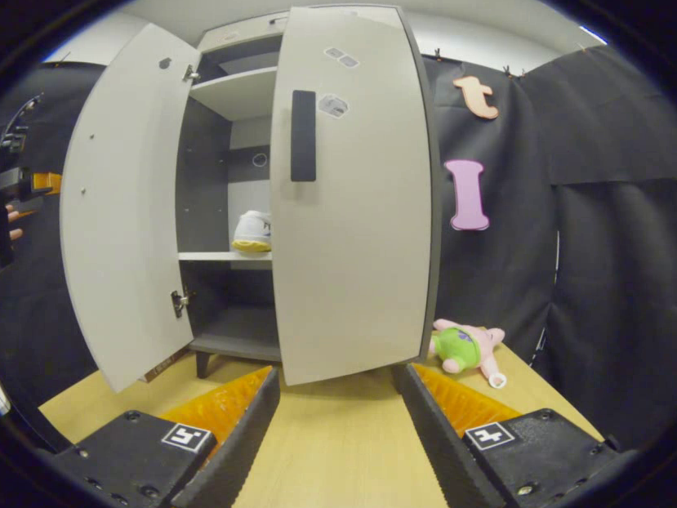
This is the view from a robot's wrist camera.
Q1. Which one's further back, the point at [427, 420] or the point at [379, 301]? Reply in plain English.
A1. Comparing the point at [427, 420] with the point at [379, 301], the object at greater depth is the point at [379, 301].

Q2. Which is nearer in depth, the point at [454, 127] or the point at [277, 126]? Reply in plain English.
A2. For the point at [454, 127] versus the point at [277, 126], closer to the camera is the point at [277, 126].

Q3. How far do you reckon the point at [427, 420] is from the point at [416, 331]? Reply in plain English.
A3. As the crow flies, the point at [427, 420] to the point at [416, 331] is 36.9 cm.

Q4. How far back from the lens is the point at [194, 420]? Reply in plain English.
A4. The point at [194, 420] lies at roughly 7.7 cm from the camera.

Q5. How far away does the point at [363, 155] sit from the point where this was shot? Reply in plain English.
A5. The distance from the camera to the point at [363, 155] comes out to 37.0 cm.

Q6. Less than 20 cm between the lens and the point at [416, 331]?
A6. no

